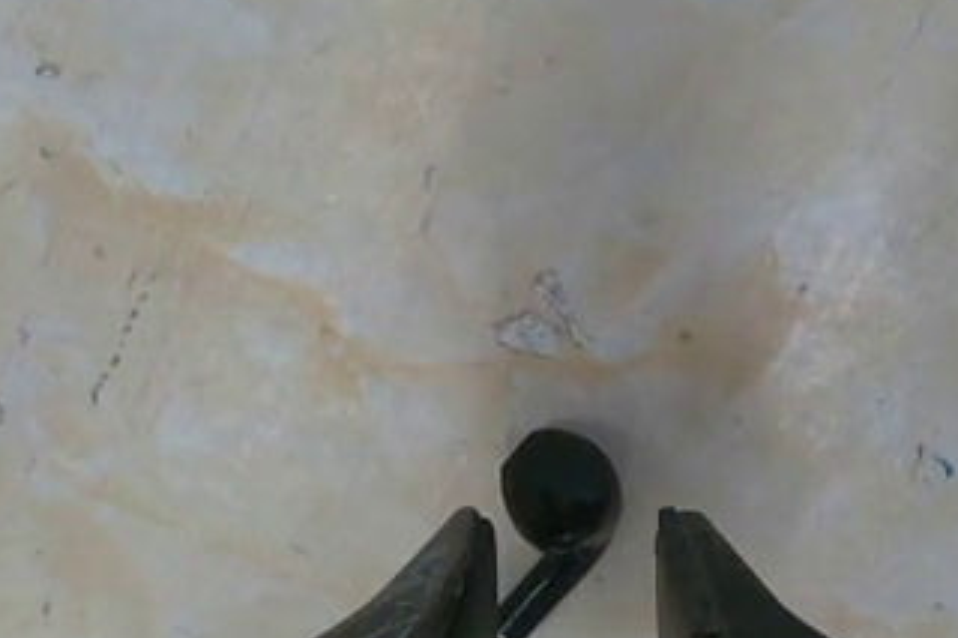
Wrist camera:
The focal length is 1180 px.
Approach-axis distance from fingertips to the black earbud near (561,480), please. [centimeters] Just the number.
0.9
